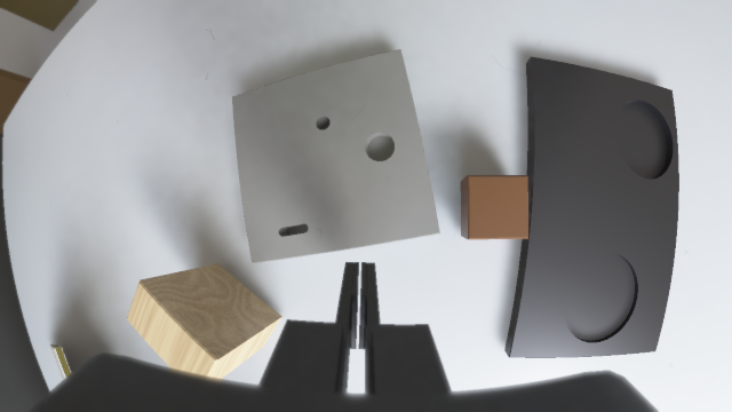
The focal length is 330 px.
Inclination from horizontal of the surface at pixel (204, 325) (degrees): 90 degrees
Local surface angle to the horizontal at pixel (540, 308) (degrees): 0 degrees
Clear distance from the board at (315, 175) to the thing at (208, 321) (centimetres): 2.0 cm
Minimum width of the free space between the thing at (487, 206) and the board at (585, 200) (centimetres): 0.5 cm
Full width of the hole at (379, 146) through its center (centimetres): 1.4 cm
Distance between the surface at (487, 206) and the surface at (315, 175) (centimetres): 8.2 cm
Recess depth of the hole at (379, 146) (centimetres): 0.7 cm
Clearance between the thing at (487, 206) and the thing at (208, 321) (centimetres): 10.6 cm
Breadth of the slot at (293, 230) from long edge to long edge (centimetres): 0.5 cm
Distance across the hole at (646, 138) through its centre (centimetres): 4.5 cm
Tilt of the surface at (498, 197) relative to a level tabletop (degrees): 0 degrees
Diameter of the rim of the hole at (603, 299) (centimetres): 4.9 cm
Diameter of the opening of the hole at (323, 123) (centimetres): 0.7 cm
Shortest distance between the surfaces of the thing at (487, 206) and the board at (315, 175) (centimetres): 1.1 cm
